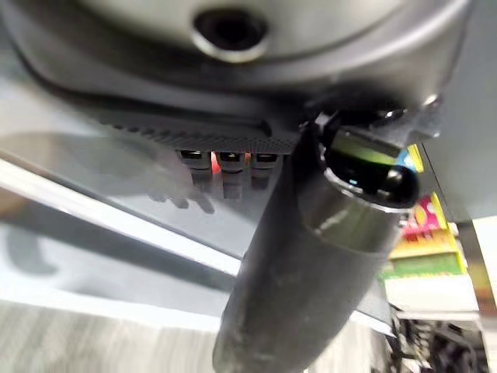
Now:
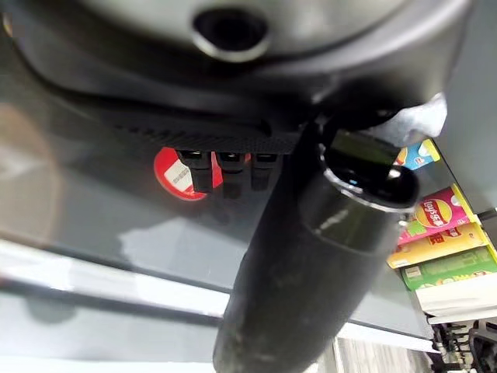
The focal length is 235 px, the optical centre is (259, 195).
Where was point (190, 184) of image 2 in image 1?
hidden
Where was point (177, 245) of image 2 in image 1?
[187, 204]
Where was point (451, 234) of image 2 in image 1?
[425, 236]
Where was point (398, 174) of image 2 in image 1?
on the gripper
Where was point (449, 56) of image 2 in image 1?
on the gripper
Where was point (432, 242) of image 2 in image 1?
[408, 241]
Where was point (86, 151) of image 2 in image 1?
hidden
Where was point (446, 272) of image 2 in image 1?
[415, 269]
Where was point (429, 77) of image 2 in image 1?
on the gripper
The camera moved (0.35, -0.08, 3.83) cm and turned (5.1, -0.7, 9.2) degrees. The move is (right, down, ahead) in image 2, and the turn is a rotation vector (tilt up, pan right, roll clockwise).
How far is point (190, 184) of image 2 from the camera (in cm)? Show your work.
In image 1: hidden, so can't triangulate
Depth by eye ≈ 21.3 cm
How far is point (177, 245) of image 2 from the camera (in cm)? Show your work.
In image 1: (187, 204)
Lens distortion: small
Corrected for the turn = (187, 204) rotated by (-5.1, 0.7, -9.2) degrees = (194, 236)
Shift in x = 194 - 177 = 17 px
Pixels from centre = 194 - 259 = -65 px
Depth = (focal length × move right - pixels from centre × move ahead) / shift = (235 × 0.35 - (-65) × 3.83) / 17 = (82.25 - (-248.95)) / 17 = 331.2 / 17 = 19.5 cm
